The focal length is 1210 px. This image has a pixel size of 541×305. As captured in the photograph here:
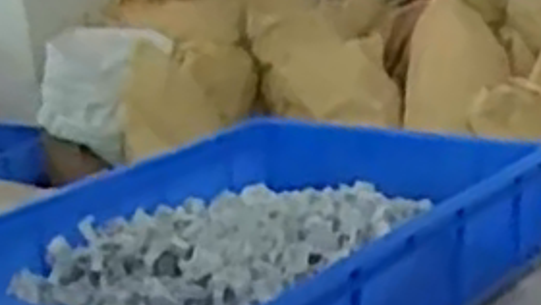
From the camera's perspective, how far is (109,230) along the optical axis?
1241 millimetres

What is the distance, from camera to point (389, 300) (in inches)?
40.92

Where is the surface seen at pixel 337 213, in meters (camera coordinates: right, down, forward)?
(0.063, 0.057, 1.141)

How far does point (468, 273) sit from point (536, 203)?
13.2 cm

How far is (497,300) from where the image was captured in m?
1.197

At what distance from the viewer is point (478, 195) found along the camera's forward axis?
3.787 feet

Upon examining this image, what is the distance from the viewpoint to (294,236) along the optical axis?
1127 mm

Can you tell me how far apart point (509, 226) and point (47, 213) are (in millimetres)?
460

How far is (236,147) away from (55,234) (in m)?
0.260

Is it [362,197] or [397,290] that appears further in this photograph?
[362,197]

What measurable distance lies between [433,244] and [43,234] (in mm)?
389

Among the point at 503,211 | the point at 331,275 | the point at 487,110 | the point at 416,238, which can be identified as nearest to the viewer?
the point at 331,275

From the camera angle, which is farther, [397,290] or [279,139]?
[279,139]

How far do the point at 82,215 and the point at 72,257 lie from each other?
2.14 inches

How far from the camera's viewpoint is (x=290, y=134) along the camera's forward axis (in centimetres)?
137.7

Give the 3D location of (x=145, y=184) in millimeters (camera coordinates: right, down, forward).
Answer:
(-132, 34, 1304)

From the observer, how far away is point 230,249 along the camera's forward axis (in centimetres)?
112.2

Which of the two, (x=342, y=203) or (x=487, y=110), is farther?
(x=487, y=110)

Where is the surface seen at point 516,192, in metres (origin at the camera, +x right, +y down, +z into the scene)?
(0.247, 0.039, 1.201)

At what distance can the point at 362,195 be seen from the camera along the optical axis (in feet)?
3.860

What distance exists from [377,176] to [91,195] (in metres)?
0.322

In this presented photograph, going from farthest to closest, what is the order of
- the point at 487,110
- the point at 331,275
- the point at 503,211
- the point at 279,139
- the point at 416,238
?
the point at 487,110 > the point at 279,139 > the point at 503,211 > the point at 416,238 > the point at 331,275

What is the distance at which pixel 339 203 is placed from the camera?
3.801 feet
